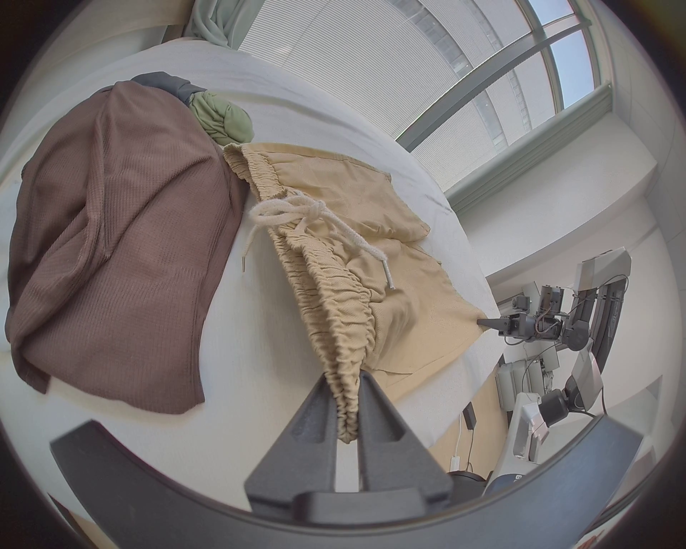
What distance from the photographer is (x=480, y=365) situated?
1.448 feet

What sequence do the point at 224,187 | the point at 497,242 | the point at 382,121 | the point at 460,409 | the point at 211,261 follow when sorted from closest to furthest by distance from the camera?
the point at 211,261, the point at 224,187, the point at 460,409, the point at 382,121, the point at 497,242

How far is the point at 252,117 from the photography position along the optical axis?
0.909 ft

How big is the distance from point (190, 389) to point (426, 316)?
1.114 feet

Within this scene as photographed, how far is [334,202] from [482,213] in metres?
2.098

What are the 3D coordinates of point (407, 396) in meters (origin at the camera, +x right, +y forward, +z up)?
(0.093, 0.226, -0.174)

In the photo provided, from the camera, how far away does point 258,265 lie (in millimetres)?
187

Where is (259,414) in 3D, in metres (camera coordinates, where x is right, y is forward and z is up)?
(-0.071, 0.125, -0.118)

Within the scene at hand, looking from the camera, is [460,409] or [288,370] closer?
[288,370]

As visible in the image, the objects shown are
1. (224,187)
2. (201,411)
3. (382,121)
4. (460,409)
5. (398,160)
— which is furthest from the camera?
(382,121)

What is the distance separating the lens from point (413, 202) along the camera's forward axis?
1.974 ft

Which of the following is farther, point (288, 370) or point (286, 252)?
point (288, 370)

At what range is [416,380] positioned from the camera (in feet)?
0.745

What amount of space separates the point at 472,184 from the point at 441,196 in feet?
2.370

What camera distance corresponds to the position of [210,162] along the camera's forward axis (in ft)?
0.512

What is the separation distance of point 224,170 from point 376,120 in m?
1.391

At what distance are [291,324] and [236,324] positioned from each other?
54 millimetres

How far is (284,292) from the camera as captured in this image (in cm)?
19.2

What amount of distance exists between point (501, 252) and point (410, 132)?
1435 millimetres

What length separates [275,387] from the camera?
0.144 metres

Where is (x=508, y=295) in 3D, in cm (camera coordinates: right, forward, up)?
(205.3, 180.3, -25.4)

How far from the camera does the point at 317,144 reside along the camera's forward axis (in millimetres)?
370

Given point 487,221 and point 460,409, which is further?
point 487,221
